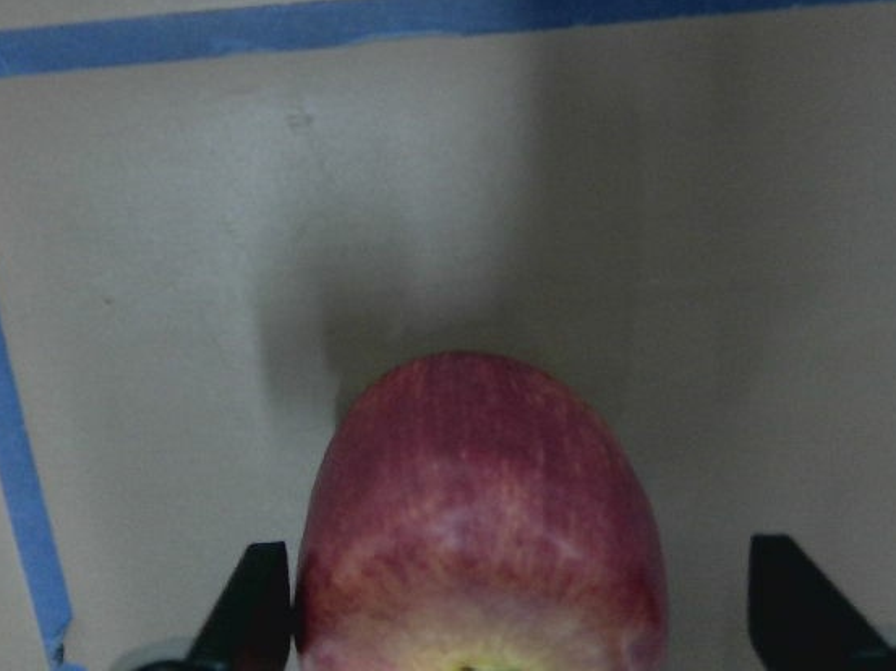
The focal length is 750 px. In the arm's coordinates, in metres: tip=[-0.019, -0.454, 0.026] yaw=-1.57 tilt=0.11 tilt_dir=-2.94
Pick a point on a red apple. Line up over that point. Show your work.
Red apple: pixel (478, 517)
Going straight down, the gripper lands at: (514, 554)
Error right in the picture ≈ -0.009 m
Error up in the picture ≈ 0.022 m
Picture right, in the arm's axes = (cos(yaw), sin(yaw)) = (cos(-1.57), sin(-1.57)) = (0.001, -1.000)
Picture up, in the arm's axes = (-sin(yaw), cos(yaw)) = (1.000, 0.001)
Move = error right × picture right + error up × picture up = -0.009 × (0.001, -1.000) + 0.022 × (1.000, 0.001) = (0.022, 0.009) m
Target = tip + move = (-0.019, -0.454) + (0.022, 0.009) = (0.003, -0.445) m
Distance to move = √(0.022² + 0.009²) = 0.024 m
Lined up already (within 0.02 m)? 0.024 ≥ 0.02, so no
